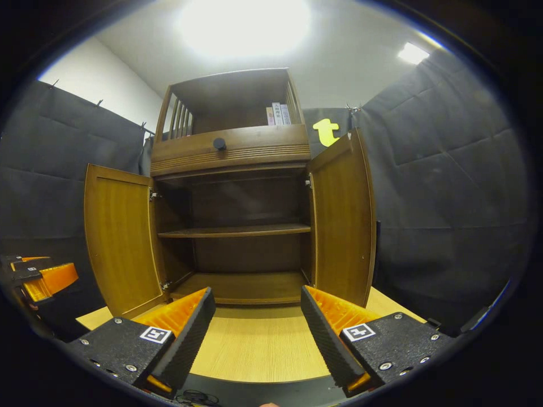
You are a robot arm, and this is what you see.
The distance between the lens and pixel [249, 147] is 55.2 centimeters.
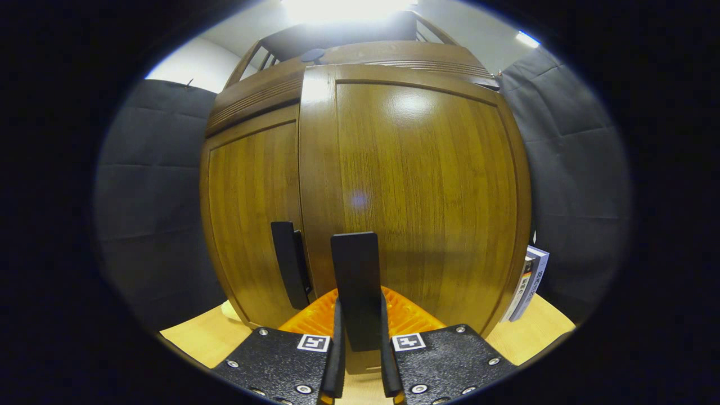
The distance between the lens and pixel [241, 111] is 23.0 centimeters.
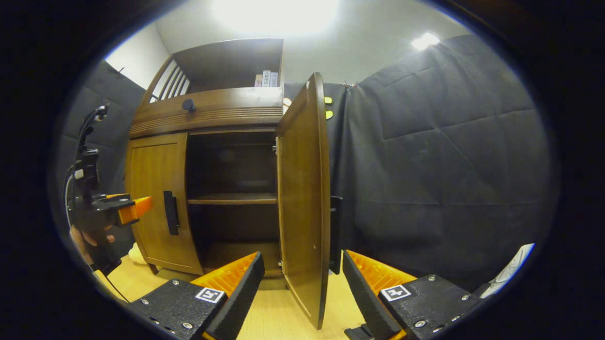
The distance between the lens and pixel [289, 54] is 129.5 centimeters.
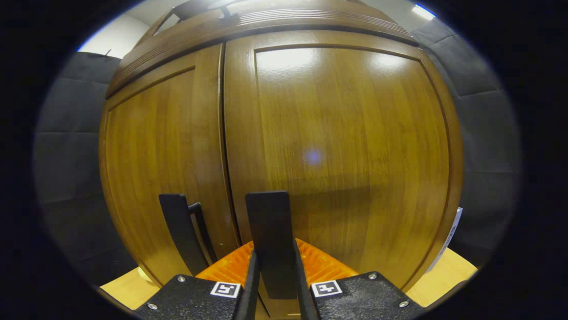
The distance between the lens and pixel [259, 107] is 14.1 centimeters.
